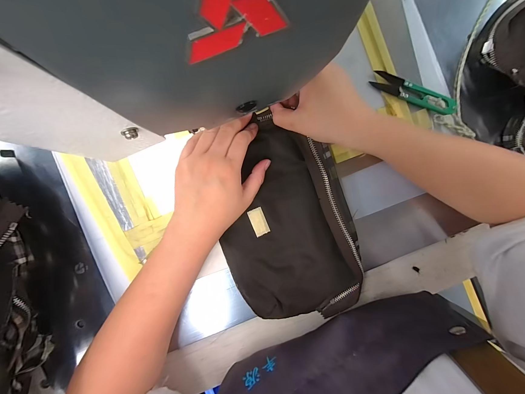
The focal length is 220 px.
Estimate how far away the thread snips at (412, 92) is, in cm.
27.3
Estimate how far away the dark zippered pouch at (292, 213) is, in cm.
26.7
